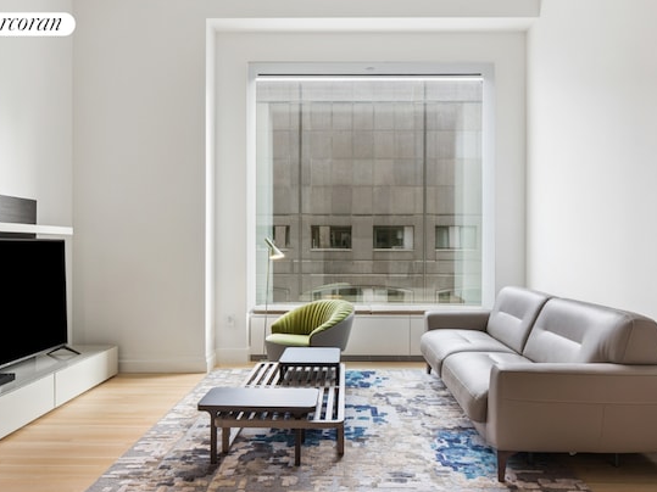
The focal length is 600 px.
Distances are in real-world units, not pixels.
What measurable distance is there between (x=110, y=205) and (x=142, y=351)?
1.38 metres

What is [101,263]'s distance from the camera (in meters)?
5.53

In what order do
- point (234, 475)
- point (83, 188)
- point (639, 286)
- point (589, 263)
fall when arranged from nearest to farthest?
point (234, 475), point (639, 286), point (589, 263), point (83, 188)

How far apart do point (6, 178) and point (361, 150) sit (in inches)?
129

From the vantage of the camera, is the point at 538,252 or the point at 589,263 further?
the point at 538,252

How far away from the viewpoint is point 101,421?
4.01m

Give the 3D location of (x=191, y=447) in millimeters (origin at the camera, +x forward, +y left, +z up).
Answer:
(3457, 791, -1169)

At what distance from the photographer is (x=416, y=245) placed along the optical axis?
6.19 meters

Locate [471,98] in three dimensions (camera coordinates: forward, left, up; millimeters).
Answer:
(6142, -1469, 1525)

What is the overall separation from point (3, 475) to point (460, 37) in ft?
17.4

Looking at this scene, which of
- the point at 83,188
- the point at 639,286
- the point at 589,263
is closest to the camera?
the point at 639,286

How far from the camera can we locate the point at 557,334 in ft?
12.5

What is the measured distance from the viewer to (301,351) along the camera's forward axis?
182 inches

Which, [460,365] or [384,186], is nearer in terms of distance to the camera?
[460,365]

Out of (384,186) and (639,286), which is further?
(384,186)

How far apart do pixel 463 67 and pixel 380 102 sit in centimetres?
90

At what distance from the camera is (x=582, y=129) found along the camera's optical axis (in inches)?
180

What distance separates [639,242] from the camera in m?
3.65

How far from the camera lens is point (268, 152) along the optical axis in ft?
20.3

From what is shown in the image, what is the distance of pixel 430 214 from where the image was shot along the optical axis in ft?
20.3

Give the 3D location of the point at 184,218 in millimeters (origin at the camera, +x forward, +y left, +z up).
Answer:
(5527, 1330, 253)

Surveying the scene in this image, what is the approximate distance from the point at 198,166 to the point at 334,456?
3177 millimetres

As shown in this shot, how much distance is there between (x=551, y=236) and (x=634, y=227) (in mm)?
1511
